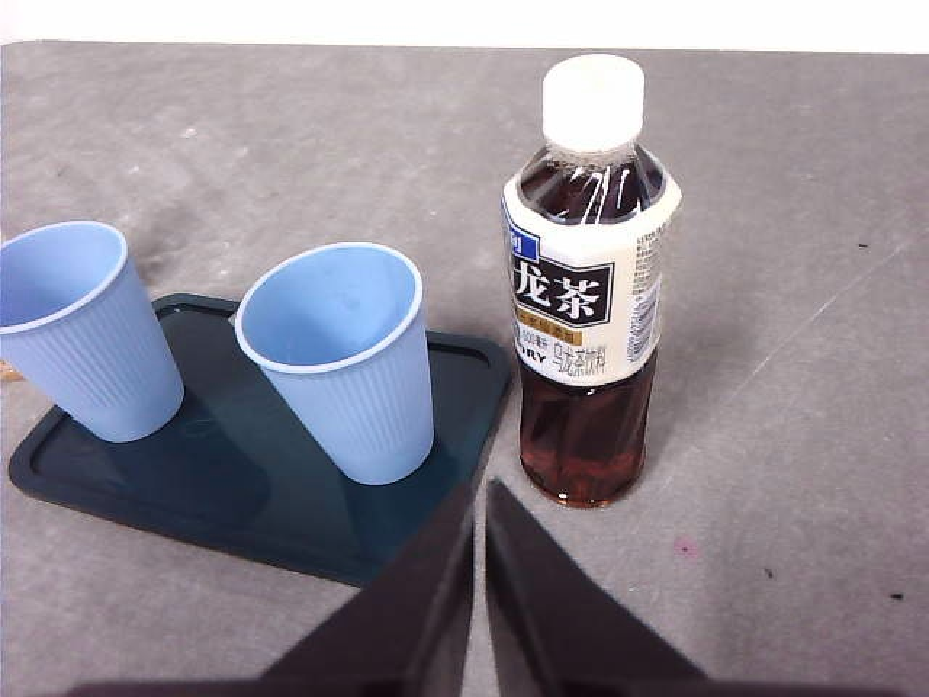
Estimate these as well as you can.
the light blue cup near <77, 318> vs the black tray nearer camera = light blue cup
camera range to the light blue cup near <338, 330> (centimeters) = 33.7
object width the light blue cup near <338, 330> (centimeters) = 7.6
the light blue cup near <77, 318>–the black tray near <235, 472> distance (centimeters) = 11.1
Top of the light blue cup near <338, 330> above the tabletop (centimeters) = 10.8
